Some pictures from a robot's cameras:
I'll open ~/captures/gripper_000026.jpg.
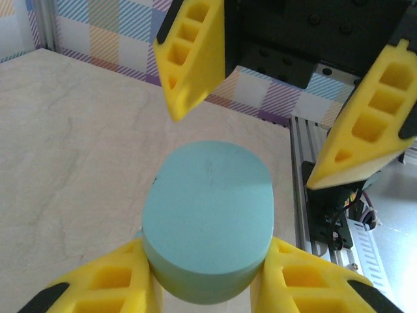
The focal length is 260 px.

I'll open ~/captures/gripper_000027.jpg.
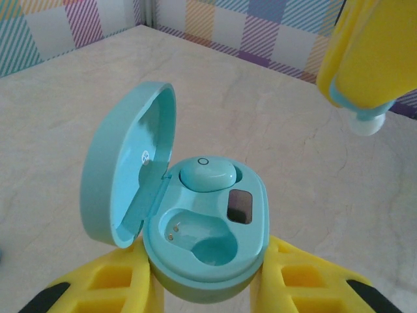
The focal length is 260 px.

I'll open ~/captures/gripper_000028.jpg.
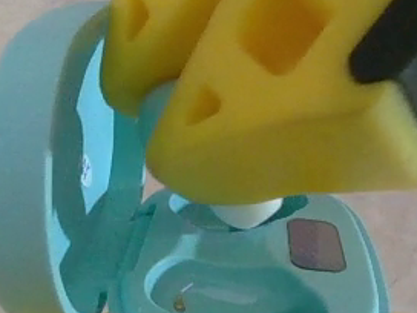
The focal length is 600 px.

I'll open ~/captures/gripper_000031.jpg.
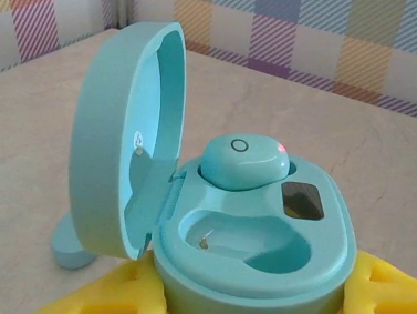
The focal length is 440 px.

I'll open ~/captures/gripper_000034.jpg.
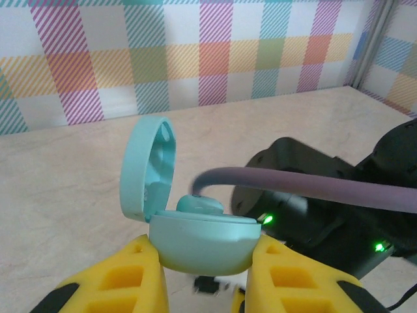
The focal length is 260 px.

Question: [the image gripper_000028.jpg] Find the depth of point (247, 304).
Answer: 85mm, roughly.

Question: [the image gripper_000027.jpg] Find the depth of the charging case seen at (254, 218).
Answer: The charging case seen at (254, 218) sits about 83mm away.

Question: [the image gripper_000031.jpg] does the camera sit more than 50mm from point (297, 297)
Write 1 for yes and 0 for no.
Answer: 1

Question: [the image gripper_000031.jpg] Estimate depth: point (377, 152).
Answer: About 576mm.

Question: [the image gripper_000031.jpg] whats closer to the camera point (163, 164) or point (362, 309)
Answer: Point (362, 309), by the look of it.

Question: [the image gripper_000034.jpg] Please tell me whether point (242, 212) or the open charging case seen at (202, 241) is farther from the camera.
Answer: Point (242, 212) is further away.

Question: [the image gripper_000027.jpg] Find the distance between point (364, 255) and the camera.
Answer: It's about 288mm away.

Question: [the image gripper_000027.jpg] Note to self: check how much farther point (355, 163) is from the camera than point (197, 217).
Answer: Something like 310mm.

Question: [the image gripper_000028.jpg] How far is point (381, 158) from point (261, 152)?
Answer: That's roughly 14mm.

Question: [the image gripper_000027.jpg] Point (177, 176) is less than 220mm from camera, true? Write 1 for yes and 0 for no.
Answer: 1

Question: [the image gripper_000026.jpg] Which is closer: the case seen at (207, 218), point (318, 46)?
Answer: I'd say the case seen at (207, 218).

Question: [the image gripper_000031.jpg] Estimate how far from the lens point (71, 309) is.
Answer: Somewhere near 71mm.

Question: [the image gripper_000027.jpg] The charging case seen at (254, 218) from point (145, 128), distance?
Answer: They're about 50mm apart.

